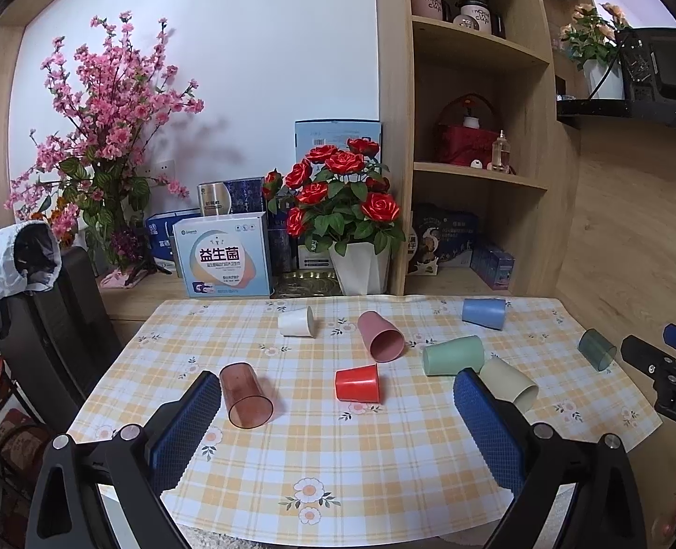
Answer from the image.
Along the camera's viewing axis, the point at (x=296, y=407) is 43 centimeters out.
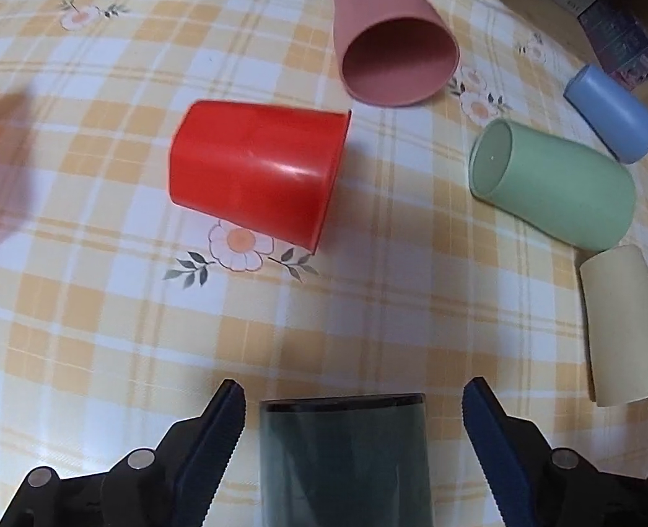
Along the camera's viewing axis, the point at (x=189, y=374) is 16 centimeters out.
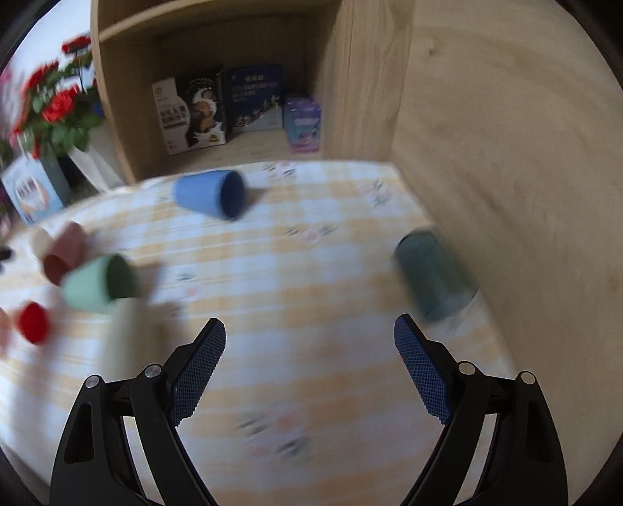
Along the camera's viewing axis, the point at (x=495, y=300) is 24 centimeters out.
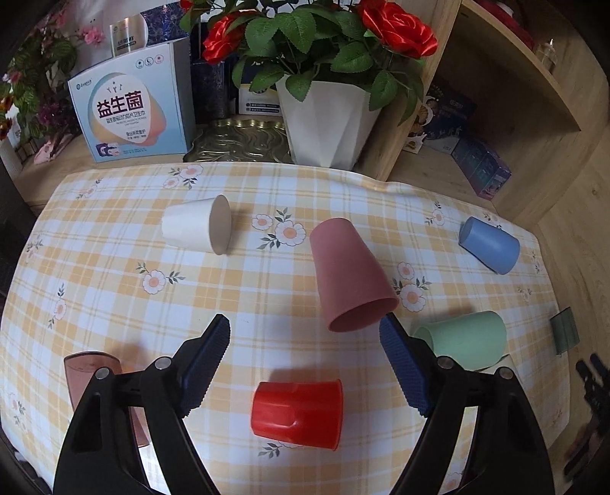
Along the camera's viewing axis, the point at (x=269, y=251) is 27 centimeters out.
